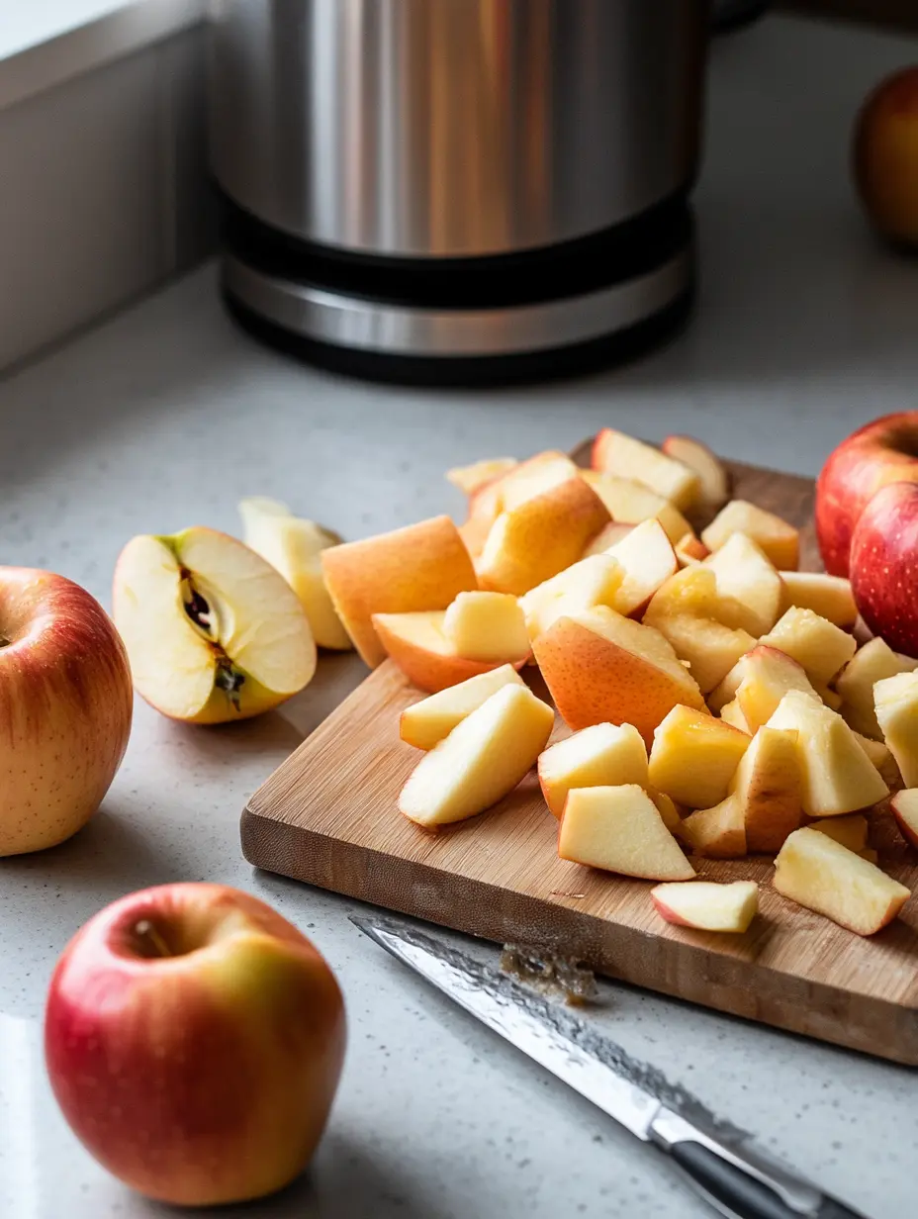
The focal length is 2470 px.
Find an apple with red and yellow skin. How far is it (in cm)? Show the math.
Position in the image: (194, 1042)
Edge pixels: (147, 889), (245, 1198)
Apparent span = √((245 - 147)² + (1198 - 889)²) = 324 px
Real span ≈ 7.7 cm
Distance = focal length · real span / apparent span = 2470 · 7.7 / 324 = 58.7 cm
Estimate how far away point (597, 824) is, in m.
0.683
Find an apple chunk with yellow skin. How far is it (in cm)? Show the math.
Position in the image: (210, 626)
Edge pixels: (122, 551), (288, 698)
Apparent span = √((288 - 122)² + (698 - 551)²) = 222 px
Real span ≈ 6.8 cm
Distance = focal length · real span / apparent span = 2470 · 6.8 / 222 = 75.7 cm
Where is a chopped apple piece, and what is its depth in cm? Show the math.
Position in the image: (612, 672)
Edge pixels: (533, 644), (703, 703)
Apparent span = √((703 - 533)² + (703 - 644)²) = 180 px
Real span ≈ 5.3 cm
Distance = focal length · real span / apparent span = 2470 · 5.3 / 180 = 72.7 cm
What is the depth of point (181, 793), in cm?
74.8
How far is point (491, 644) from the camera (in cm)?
75.6
